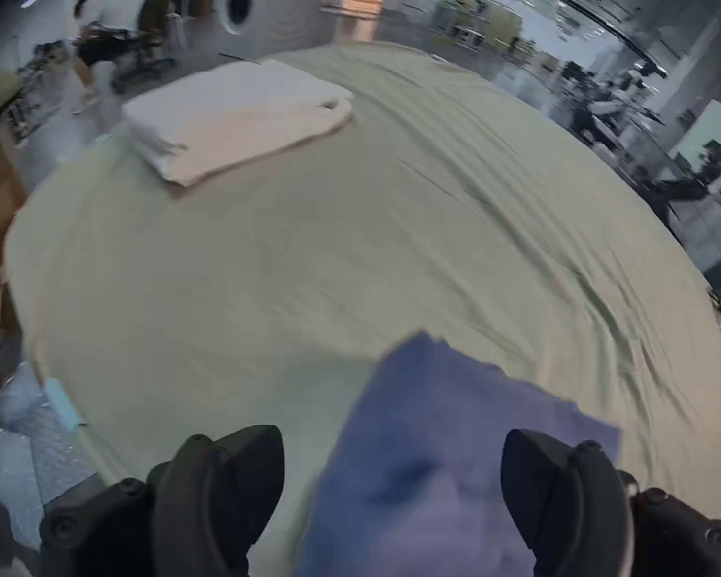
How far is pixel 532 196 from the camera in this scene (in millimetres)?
325

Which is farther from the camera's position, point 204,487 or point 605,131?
point 605,131

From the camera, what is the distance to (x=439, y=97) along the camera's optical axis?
17.66 inches

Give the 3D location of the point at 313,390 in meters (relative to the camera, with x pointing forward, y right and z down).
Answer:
(0.160, -0.029, 0.061)

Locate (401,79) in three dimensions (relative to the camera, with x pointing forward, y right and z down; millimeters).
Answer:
(470, 68, -433)

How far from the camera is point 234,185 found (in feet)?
0.762

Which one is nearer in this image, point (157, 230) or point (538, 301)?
point (157, 230)

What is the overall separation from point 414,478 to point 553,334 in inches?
7.11

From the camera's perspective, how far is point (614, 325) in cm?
23.6

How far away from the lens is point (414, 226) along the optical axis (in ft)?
0.797

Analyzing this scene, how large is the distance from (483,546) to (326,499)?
113mm

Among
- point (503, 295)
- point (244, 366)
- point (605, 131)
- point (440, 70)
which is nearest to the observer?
point (244, 366)

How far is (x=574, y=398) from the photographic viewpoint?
18.3cm

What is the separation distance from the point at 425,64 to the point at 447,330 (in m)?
0.781

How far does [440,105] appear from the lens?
0.424 m

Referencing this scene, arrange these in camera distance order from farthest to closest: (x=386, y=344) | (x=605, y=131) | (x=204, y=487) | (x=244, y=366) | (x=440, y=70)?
(x=605, y=131) → (x=440, y=70) → (x=386, y=344) → (x=244, y=366) → (x=204, y=487)

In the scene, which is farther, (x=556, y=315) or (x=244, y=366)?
(x=556, y=315)

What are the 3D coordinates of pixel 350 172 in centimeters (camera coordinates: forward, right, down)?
(26.6, -1.2, -11.6)

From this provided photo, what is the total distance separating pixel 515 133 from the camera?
44.6 cm

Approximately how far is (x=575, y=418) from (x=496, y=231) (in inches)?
7.81

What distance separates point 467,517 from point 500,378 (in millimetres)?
100

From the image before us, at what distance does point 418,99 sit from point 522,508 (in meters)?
0.541

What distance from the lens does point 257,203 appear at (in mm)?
226
